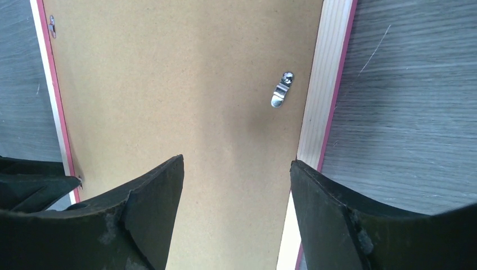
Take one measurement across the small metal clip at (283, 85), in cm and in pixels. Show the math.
Actual size: about 2.6 cm
Opposite edges: (273, 107), (290, 72)
Apparent size = sqrt((290 - 273)^2 + (107 - 72)^2) = 39 px
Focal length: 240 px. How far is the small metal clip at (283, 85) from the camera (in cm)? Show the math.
Depth = focal length * actual size / apparent size = 240 * 2.6 / 39 = 16.0 cm
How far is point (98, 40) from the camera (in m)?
0.239
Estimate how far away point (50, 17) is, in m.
0.275
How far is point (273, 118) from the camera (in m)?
0.171
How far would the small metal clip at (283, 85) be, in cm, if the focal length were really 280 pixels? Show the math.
Depth = focal length * actual size / apparent size = 280 * 2.6 / 39 = 18.7 cm
